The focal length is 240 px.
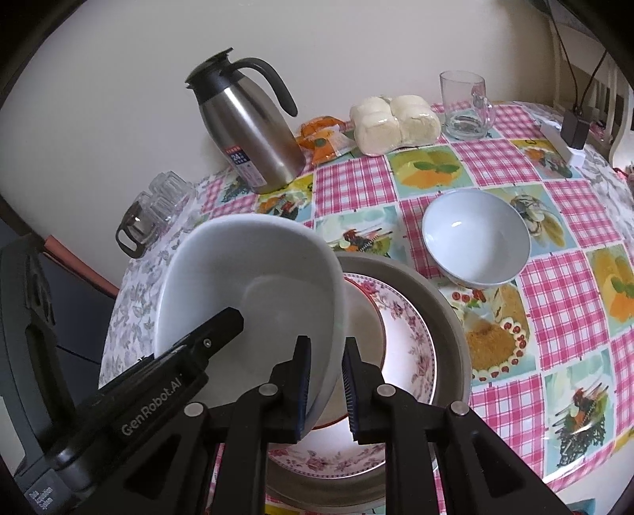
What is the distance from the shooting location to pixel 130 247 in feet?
1.71

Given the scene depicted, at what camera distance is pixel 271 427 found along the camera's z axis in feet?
0.21

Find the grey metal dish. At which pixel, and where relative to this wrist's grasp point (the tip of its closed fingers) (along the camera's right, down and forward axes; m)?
(448,313), offset (0.096, -0.011, 0.038)

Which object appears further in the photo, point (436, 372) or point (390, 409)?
point (436, 372)

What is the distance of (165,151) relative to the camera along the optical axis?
51.8 cm

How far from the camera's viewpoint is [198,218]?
0.50 m

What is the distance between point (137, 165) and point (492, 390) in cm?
93.8

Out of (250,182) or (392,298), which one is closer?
(392,298)

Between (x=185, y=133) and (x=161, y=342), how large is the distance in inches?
24.38

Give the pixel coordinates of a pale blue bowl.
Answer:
(476, 237)

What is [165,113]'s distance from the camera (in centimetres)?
41.9

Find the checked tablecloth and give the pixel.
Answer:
[555, 277]

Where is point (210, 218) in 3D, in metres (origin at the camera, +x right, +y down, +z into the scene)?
(-0.240, -0.132, 0.476)

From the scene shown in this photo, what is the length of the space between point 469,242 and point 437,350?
5.43 inches

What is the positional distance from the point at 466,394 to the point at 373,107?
1.392ft

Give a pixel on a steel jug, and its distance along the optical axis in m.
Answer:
(250, 134), 0.330 m

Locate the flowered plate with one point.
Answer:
(412, 336)

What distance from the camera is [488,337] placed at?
0.20 metres

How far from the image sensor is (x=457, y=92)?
0.25m

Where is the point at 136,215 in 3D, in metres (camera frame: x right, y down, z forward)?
(-0.489, -0.169, 0.493)

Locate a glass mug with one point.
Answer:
(468, 105)

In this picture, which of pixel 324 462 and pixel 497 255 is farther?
pixel 497 255

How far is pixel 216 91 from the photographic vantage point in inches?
10.47
